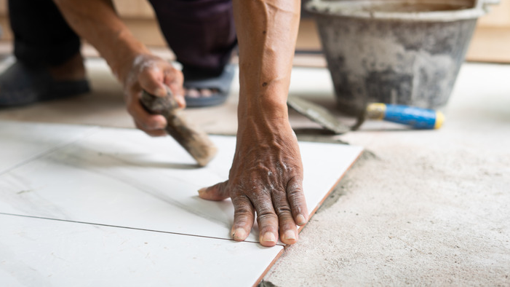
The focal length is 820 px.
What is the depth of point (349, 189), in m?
1.151
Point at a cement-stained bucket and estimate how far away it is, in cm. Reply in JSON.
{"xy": [395, 44], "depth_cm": 139.9}
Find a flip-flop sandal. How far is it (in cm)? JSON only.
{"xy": [25, 88], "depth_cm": 157.0}
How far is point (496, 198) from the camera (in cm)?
111.1
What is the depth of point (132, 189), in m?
1.149
